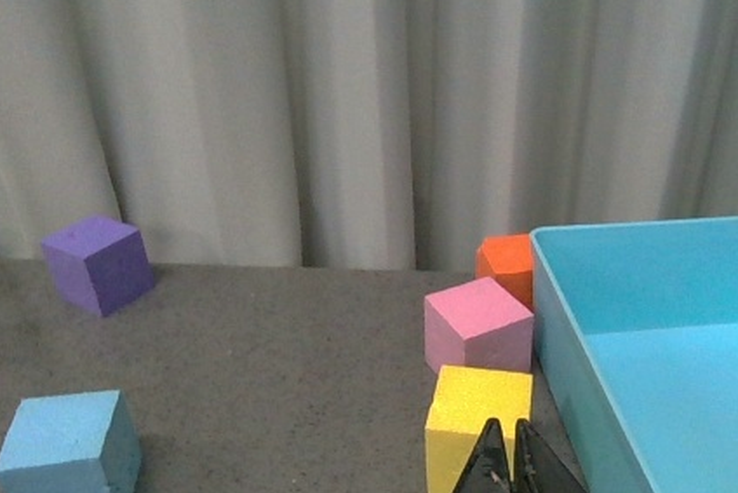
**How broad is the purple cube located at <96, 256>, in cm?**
8.4 centimetres.

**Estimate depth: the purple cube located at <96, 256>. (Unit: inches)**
22.7 inches.

